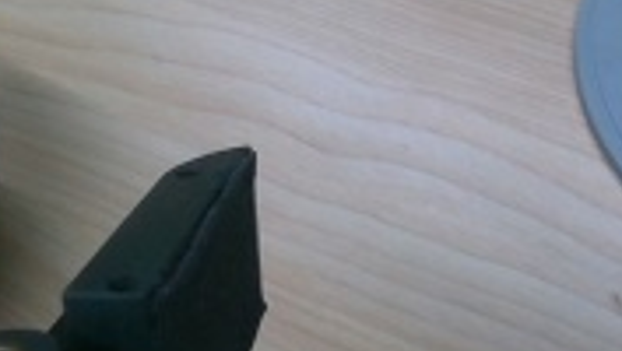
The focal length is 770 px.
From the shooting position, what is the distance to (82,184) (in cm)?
24.5

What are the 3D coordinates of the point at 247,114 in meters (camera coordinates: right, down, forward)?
(-0.019, -0.020, 0.245)

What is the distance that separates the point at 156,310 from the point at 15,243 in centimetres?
18.5

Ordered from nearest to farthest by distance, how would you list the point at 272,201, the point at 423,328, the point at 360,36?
the point at 423,328 → the point at 272,201 → the point at 360,36

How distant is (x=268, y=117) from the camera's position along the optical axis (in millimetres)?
243

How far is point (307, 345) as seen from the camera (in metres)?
0.207

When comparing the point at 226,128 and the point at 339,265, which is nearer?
the point at 339,265

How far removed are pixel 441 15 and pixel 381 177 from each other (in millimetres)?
62

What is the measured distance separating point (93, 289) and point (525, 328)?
5.91 inches

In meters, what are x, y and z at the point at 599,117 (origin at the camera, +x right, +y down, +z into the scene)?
(0.086, -0.017, 0.217)

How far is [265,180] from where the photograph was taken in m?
0.233

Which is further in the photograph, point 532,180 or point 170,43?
point 170,43

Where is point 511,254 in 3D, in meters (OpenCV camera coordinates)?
(0.056, 0.022, 0.207)

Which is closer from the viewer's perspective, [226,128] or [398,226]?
[398,226]

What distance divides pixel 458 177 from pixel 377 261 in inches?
1.36

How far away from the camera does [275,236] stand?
0.224 metres

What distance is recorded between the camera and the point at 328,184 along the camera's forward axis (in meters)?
0.228

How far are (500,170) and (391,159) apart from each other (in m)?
0.033

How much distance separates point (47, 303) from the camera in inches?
8.98

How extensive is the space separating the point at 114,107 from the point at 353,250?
95 mm

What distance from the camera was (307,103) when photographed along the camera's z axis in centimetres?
24.2

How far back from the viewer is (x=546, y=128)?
22.3 centimetres

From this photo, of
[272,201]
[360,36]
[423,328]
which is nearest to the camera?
[423,328]
